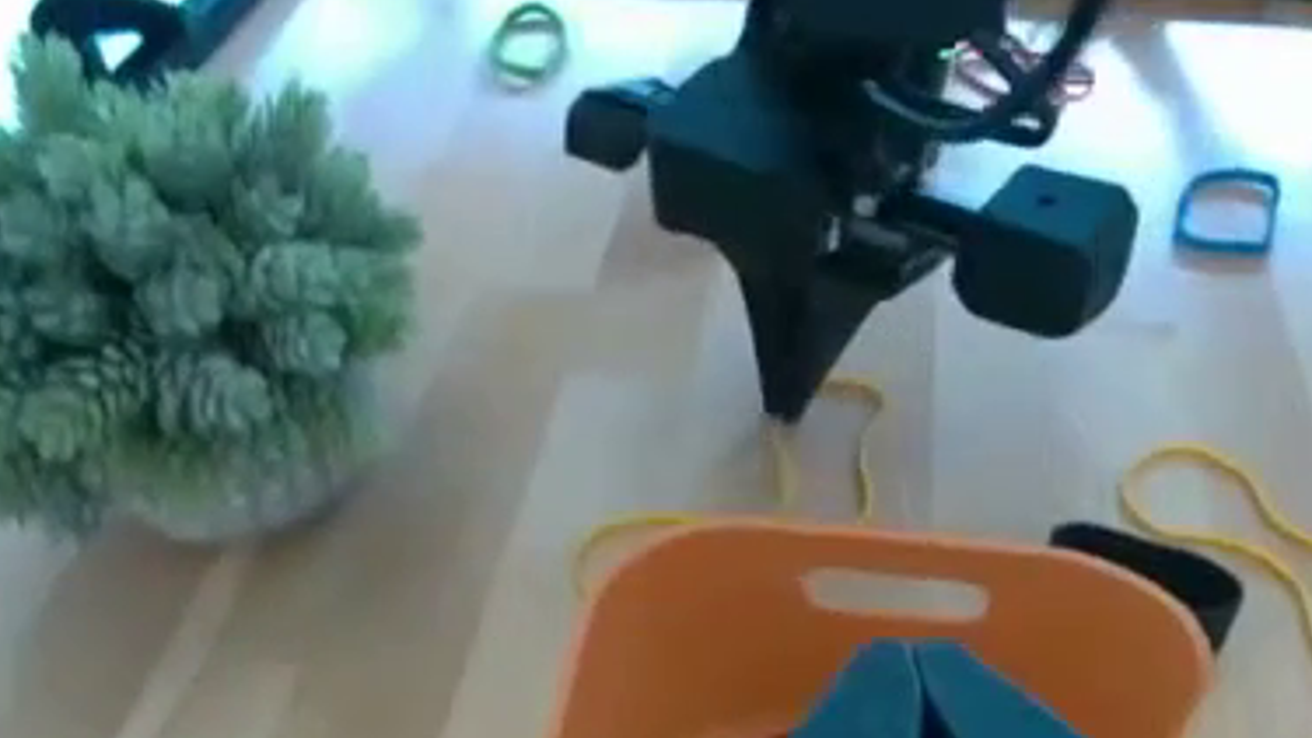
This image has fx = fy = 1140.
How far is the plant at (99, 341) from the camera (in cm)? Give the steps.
Physical size ~ 12.2 cm
Edge pixels: (64, 530), (147, 93)
Size in pixels = sqrt((147 - 64)**2 + (530 - 93)**2) = 445 px
Distance from the camera = focal length * physical size / size in pixels = 1140 * 12.2 / 445 = 31.3 cm
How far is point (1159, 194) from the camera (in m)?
0.52
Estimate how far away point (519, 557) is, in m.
0.37
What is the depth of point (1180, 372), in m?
0.43
